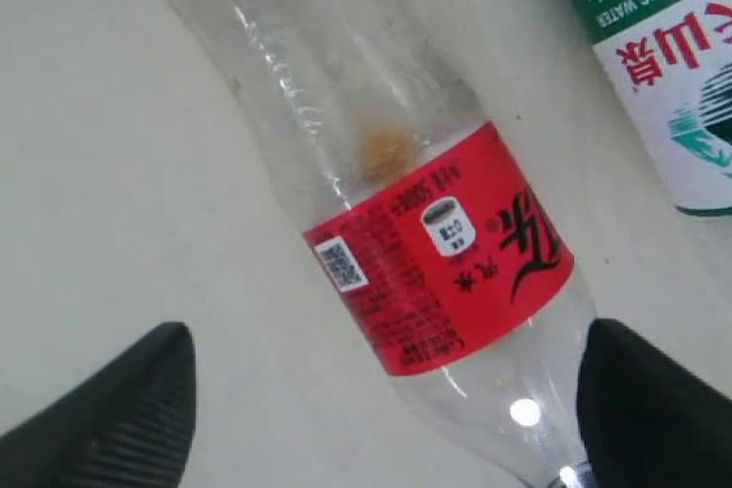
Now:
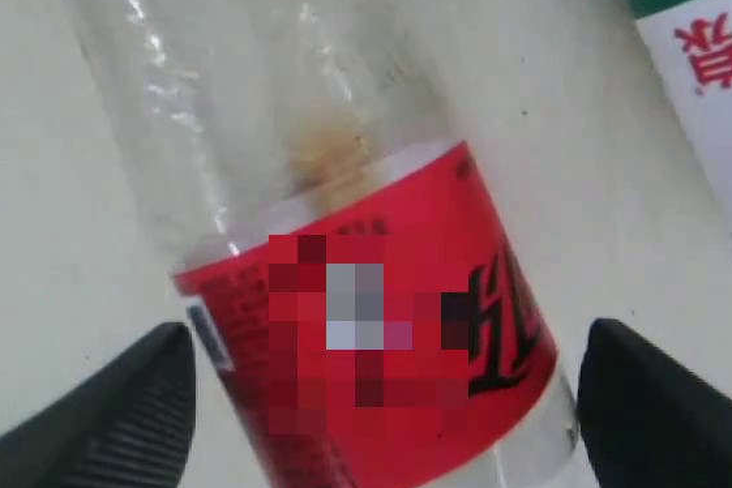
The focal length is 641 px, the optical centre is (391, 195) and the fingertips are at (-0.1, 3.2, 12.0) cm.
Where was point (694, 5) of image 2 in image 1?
[627, 33]
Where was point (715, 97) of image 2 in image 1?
[645, 91]
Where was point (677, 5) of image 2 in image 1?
[616, 34]
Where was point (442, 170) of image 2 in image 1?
[482, 136]
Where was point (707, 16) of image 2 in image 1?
[635, 39]
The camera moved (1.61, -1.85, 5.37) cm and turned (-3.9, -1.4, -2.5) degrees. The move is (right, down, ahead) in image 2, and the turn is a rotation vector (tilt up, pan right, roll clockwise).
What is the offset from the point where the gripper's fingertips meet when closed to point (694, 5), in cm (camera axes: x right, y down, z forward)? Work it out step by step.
Match in image 1: (627, 33)
Lens distortion: small
Corrected for the turn = (627, 33) rotated by (3.9, 1.4, 2.5) degrees = (658, -5)
Disparity in x = 658 − 694 = -36 px
Pixels from centre = 658 − 391 = 267 px
Depth = (focal length × move right − pixels from centre × move ahead) ÷ disparity = (641 × 1.61 − 267 × 5.37) ÷ (-36) = (1032.01 − 1433.79) ÷ (-36) = -401.78 ÷ (-36) = 11.2 cm
Right of the camera = (x − centre x) × depth ÷ focal length = (694 − 391) × 11.2 ÷ 641 = 5.3 cm
Down from the camera = (y − centre y) × depth ÷ focal length = (5 − 195) × 11.2 ÷ 641 = -3.3 cm
From the fingertips = (right, down, depth) − fingertips = (5.3, -3.3, 11.2) − (-0.1, 3.2, 12.0) = (5.4, -6.5, -0.8) cm
Is that point where the fingertips would close? no
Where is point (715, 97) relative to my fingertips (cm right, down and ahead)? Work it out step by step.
Match in image 1: (645, 91)
Lens distortion: small
Corrected for the turn = (645, 91) rotated by (3.9, 1.4, 2.5) degrees = (672, 56)
Disparity in x = 672 − 715 = -43 px
Pixels from centre = 672 − 391 = 281 px
Depth = (focal length × move right − pixels from centre × move ahead) ÷ disparity = (641 × 1.61 − 281 × 5.37) ÷ (-43) = (1032.01 − 1508.97) ÷ (-43) = -476.96 ÷ (-43) = 11.1 cm
Right of the camera = (x − centre x) × depth ÷ focal length = (715 − 391) × 11.1 ÷ 641 = 5.6 cm
Down from the camera = (y − centre y) × depth ÷ focal length = (97 − 195) × 11.1 ÷ 641 = -1.7 cm
From the fingertips = (right, down, depth) − fingertips = (5.6, -1.7, 11.1) − (-0.1, 3.2, 12.0) = (5.7, -4.9, -0.9) cm
Is that point where the fingertips would close? no
